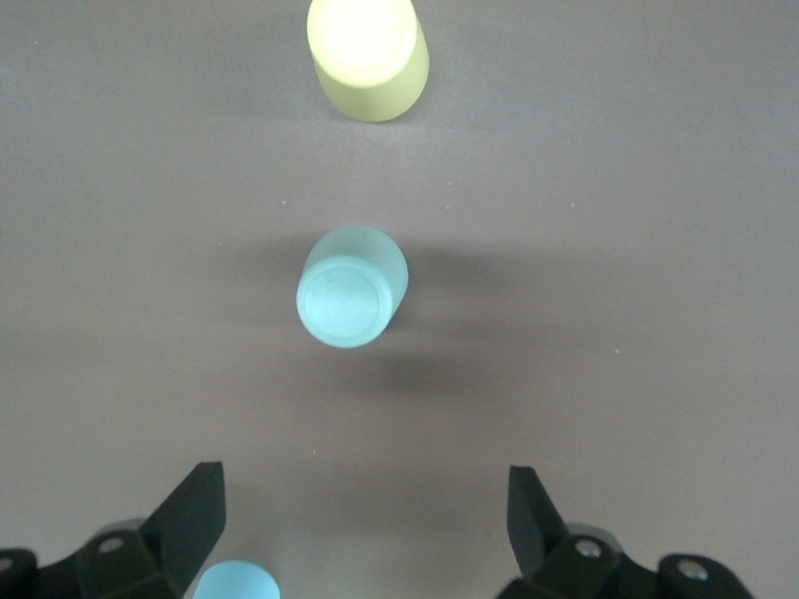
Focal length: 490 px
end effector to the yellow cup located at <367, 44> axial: 10.5 cm
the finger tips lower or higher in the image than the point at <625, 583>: higher
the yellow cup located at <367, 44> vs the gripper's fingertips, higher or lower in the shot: higher
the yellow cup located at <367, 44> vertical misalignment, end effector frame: 18.1 cm up
